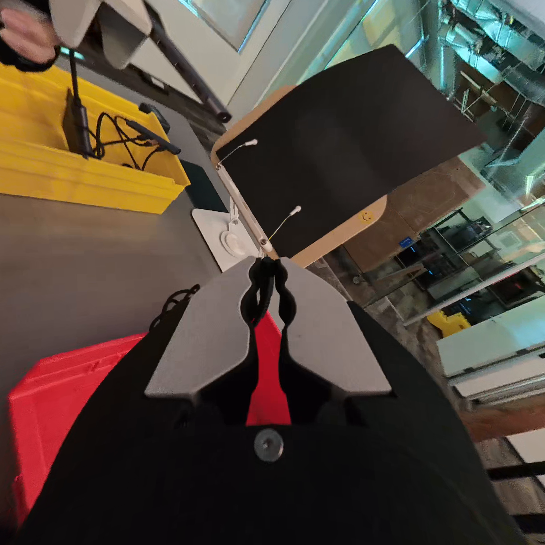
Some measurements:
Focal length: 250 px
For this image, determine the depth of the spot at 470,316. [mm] 4799 millimetres.
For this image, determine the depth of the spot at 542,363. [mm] 2874 millimetres.
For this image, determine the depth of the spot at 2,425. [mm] 226 millimetres.
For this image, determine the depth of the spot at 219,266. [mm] 548 millimetres.
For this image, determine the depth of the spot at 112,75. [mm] 2164 millimetres.
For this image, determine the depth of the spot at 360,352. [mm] 75 millimetres.
